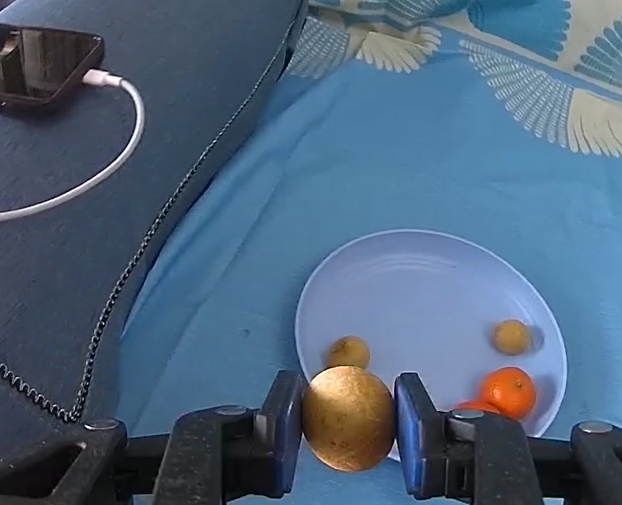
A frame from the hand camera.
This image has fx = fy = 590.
What's the length of the vector from the pale blue plate located at (416, 285) to the golden-brown round fruit located at (348, 417)?
Approximately 32.5 cm.
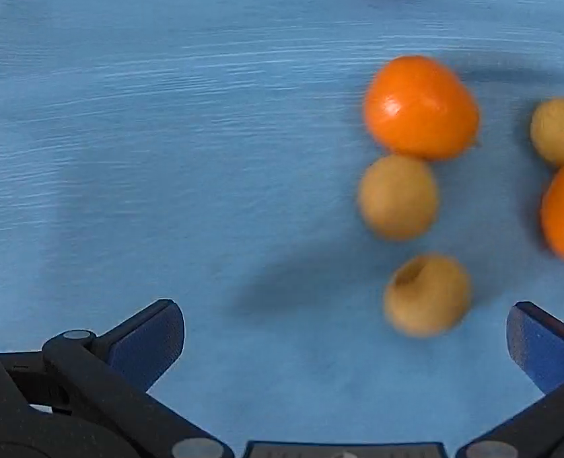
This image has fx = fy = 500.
What's the length of the vector from the blue cloth located at (93, 140) to point (195, 235)?
Approximately 5.7 cm.
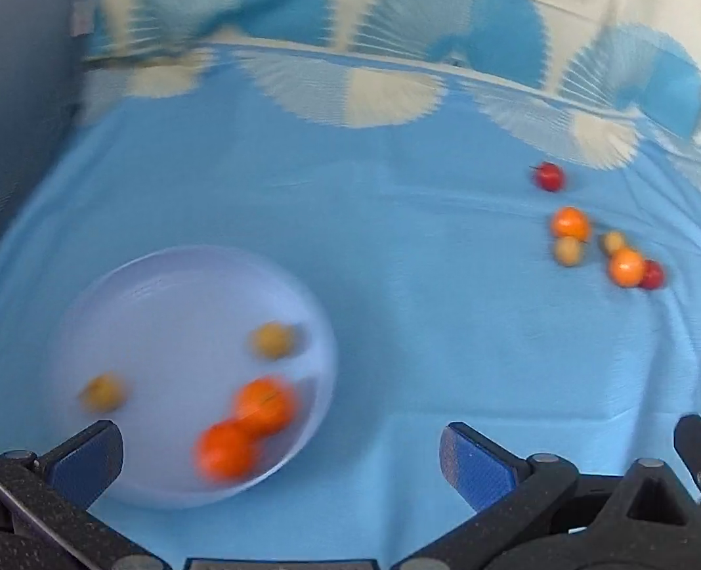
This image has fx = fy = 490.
What's the length of the vector from the pale plate located at (167, 297) to point (12, 188)?
Approximately 21.2 cm.
